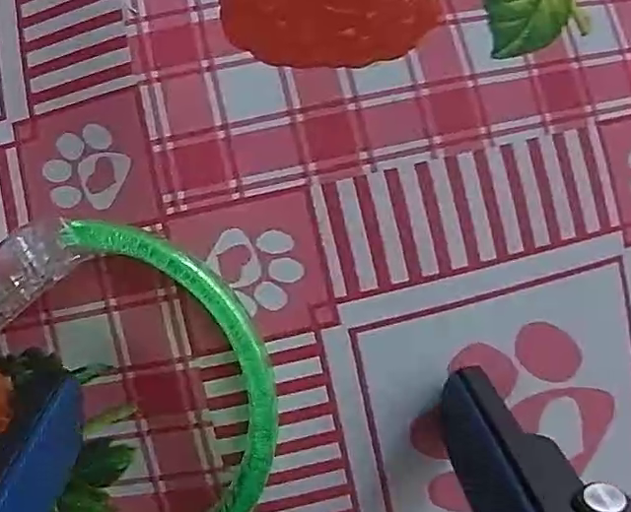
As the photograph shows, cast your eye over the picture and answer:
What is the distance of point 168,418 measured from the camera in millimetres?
120

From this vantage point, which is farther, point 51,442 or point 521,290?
point 521,290

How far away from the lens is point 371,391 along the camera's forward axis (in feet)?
0.401

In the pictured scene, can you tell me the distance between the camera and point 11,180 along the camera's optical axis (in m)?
0.118

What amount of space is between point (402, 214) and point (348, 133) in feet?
0.065

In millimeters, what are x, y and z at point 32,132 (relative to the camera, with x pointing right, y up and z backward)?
(-60, 26, -118)

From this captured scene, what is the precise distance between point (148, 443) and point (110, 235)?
0.045m

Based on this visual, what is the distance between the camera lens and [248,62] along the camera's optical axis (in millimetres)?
120

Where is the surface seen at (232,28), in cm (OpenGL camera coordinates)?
(-1.7, 4.8, -12.0)

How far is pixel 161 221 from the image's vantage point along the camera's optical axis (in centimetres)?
11.9

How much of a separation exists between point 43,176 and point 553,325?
11.4 centimetres

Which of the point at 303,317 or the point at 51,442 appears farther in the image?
the point at 303,317

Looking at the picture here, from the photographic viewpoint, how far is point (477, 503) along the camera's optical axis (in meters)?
0.099

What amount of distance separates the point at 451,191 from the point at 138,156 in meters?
0.065

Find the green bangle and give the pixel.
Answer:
(176,397)

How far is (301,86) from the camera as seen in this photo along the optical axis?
121mm

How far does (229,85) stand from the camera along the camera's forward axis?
12.0cm
